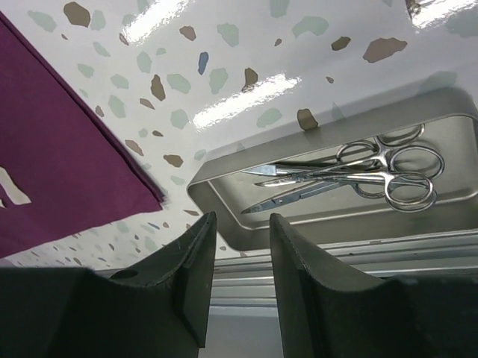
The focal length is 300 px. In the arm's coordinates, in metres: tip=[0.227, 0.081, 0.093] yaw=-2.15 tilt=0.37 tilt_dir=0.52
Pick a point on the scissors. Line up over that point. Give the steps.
Scissors: at (385, 174)
Going straight down, the gripper lands at: (280, 137)
Offset right in the image ≈ 0.076 m
Offset up in the image ≈ -0.019 m
Image right, in the arm's axes = (cos(yaw), sin(yaw)) = (cos(-2.15), sin(-2.15)) = (-0.547, -0.837)
Image up, in the arm's axes = (-sin(yaw), cos(yaw)) = (0.837, -0.547)
Move = offset right * image right + offset up * image up = 0.076 * (-0.547, -0.837) + (-0.019) * (0.837, -0.547) = (-0.057, -0.053) m
New position = tip + move = (0.227, 0.081) + (-0.057, -0.053) = (0.170, 0.028) m
Length of the move = sqrt((-0.057)^2 + (-0.053)^2) = 0.078 m
Lined up to begin with (within 0.02 m)? 0.078 >= 0.02, so no
